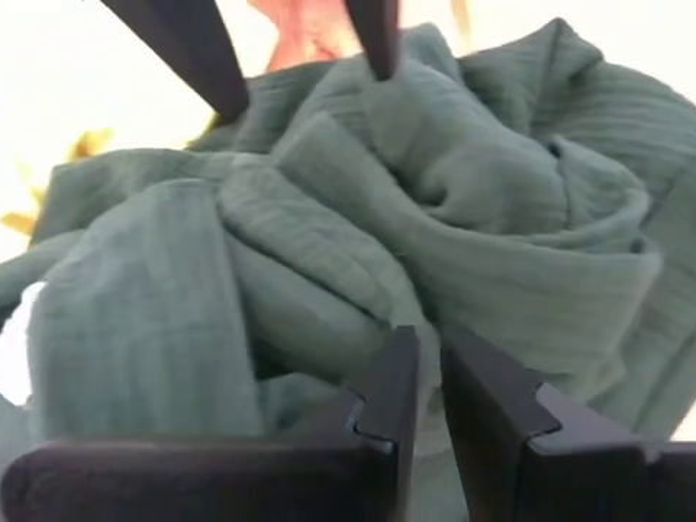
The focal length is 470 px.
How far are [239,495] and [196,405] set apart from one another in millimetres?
91

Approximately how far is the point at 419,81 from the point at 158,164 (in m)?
0.107

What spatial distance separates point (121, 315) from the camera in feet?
0.430

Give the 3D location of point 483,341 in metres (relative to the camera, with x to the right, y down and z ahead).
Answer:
(0.028, 0.016, 0.093)

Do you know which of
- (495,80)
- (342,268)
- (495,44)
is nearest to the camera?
(342,268)

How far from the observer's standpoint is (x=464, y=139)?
13.9 cm

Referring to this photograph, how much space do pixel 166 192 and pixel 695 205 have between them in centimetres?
18.1

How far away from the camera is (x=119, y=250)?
143 mm

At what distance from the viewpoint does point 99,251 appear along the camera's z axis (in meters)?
0.145

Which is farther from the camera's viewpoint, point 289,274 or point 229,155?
point 229,155

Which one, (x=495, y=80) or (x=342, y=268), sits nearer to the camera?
(x=342, y=268)

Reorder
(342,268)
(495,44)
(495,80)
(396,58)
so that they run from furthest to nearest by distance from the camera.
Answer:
(495,44) → (495,80) → (342,268) → (396,58)

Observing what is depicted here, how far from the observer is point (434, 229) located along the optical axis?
0.419 ft

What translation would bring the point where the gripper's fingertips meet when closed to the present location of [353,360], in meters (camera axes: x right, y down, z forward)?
(-0.018, 0.006, 0.018)

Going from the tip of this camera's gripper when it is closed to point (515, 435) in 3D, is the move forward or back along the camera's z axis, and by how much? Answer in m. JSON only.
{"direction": "back", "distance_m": 0.047}

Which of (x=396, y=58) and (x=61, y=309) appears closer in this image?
(x=396, y=58)

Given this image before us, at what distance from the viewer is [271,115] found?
20.3 centimetres

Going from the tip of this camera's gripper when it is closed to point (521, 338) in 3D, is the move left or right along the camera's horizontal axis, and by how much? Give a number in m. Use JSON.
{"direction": "right", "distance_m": 0.027}

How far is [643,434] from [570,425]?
5.20 inches

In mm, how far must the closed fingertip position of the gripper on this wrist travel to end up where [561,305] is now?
39

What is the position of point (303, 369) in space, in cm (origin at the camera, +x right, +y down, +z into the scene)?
(-1.2, 3.0, 13.1)

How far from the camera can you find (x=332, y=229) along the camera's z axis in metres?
0.139

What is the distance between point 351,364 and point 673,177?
13.5 cm

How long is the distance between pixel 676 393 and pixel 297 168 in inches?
6.20

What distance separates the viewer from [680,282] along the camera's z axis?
0.160 metres

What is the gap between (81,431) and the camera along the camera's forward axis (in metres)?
0.118

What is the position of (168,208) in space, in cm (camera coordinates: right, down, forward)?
(-5.5, -1.6, 15.0)
